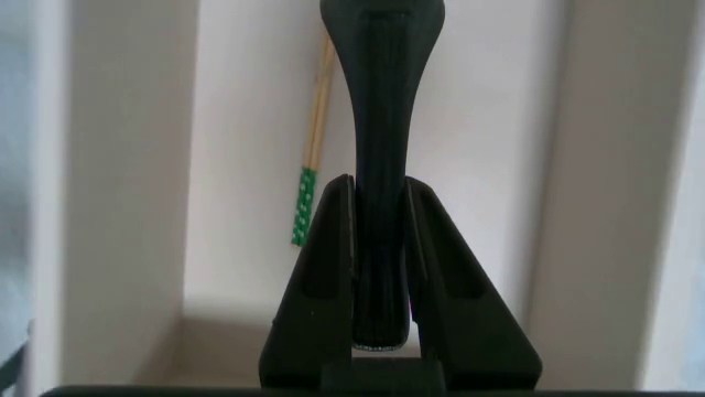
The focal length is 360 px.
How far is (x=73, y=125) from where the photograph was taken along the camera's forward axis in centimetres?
21.3

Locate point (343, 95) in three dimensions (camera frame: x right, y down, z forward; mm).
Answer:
(-7, -95, 331)

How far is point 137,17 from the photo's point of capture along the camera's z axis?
0.255m

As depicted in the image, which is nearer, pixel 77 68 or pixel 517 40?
pixel 77 68

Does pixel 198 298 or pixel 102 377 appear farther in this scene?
pixel 198 298

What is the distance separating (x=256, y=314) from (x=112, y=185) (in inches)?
7.16

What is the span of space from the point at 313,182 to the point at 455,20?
19.4 cm

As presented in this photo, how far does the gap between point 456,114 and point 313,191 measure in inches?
5.91

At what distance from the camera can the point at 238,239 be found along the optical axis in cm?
35.0

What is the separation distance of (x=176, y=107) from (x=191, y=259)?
0.146m

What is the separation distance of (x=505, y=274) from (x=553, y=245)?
2.01 inches

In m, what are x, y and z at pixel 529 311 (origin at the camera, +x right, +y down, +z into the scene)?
(0.169, 0.107, 0.339)

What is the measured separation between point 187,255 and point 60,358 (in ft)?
0.458

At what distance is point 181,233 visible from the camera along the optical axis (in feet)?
1.125

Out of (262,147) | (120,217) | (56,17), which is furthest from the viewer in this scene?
(262,147)

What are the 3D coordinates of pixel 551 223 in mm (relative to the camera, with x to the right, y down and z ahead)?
(177, 21, 316)

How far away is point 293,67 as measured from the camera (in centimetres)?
33.0

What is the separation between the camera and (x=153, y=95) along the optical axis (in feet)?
0.923

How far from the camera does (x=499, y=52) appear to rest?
32.2cm

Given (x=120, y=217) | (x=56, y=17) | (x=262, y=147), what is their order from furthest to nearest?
(x=262, y=147)
(x=120, y=217)
(x=56, y=17)

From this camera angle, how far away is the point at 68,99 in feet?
0.682

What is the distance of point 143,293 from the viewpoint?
299mm

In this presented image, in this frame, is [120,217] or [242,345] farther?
[242,345]
